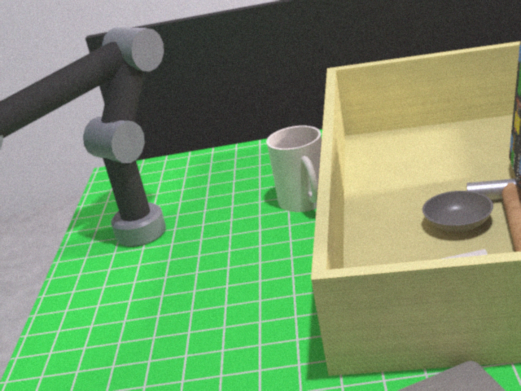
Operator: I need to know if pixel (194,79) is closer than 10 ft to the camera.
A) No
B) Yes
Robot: B
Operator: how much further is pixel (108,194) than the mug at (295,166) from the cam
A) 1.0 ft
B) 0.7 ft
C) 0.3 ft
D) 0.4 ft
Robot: B
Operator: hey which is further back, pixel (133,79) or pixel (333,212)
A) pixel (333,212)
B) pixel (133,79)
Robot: B
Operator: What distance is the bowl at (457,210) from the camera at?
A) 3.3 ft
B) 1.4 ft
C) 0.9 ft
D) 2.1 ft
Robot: A
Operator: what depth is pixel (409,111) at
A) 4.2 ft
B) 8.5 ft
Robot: A
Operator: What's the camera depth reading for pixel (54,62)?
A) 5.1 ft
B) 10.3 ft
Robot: B
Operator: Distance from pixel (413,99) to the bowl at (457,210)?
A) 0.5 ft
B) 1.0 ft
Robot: B
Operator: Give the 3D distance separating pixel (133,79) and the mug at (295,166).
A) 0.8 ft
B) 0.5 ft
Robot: A
